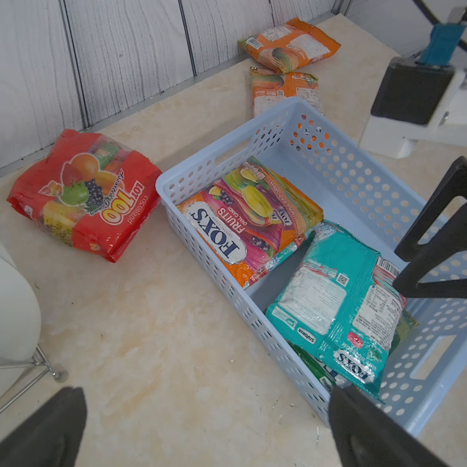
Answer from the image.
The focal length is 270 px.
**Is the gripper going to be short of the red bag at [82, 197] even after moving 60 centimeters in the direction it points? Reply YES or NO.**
NO

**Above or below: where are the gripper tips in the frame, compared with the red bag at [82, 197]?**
Below

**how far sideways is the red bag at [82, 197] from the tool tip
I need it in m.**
Left 0.144 meters

